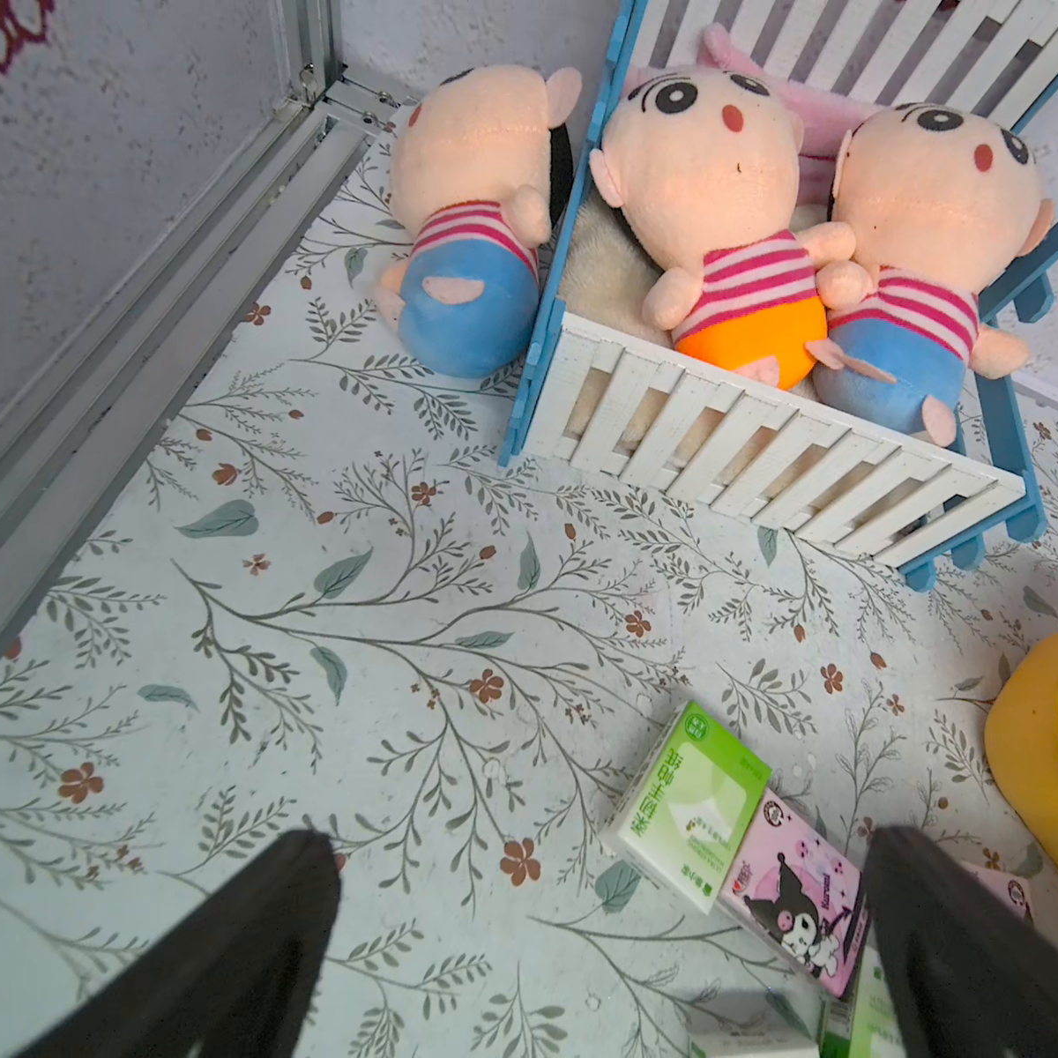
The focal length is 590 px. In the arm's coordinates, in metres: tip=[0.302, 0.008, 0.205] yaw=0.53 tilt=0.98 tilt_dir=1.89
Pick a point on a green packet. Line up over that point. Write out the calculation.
Green packet: pixel (686, 793)
Going straight down, the gripper lands at: (482, 856)
Error right in the picture ≈ 0.084 m
Error up in the picture ≈ 0.023 m
Picture right, in the arm's axes = (cos(yaw), sin(yaw)) = (cos(0.53), sin(0.53)) = (0.863, 0.506)
Picture up, in the arm's axes = (-sin(yaw), cos(yaw)) = (-0.506, 0.863)
Move = error right * picture right + error up * picture up = 0.084 * (0.863, 0.506) + 0.023 * (-0.506, 0.863) = (0.061, 0.062) m
Goal = tip + move = (0.302, 0.008) + (0.061, 0.062) = (0.363, 0.070) m
Distance to move = sqrt(0.061^2 + 0.062^2) = 0.087 m
Already lined up (within 0.02 m)? 0.087 >= 0.02, so no
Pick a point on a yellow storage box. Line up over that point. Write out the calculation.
Yellow storage box: pixel (1029, 732)
Going straight down, the gripper lands at: (482, 856)
Error right in the picture ≈ 0.298 m
Error up in the picture ≈ 0.057 m
Picture right, in the arm's axes = (cos(yaw), sin(yaw)) = (cos(0.53), sin(0.53)) = (0.863, 0.506)
Picture up, in the arm's axes = (-sin(yaw), cos(yaw)) = (-0.506, 0.863)
Move = error right * picture right + error up * picture up = 0.298 * (0.863, 0.506) + 0.057 * (-0.506, 0.863) = (0.228, 0.200) m
Goal = tip + move = (0.302, 0.008) + (0.228, 0.200) = (0.530, 0.208) m
Distance to move = sqrt(0.228^2 + 0.200^2) = 0.303 m
Already lined up (within 0.02 m)? 0.303 >= 0.02, so no
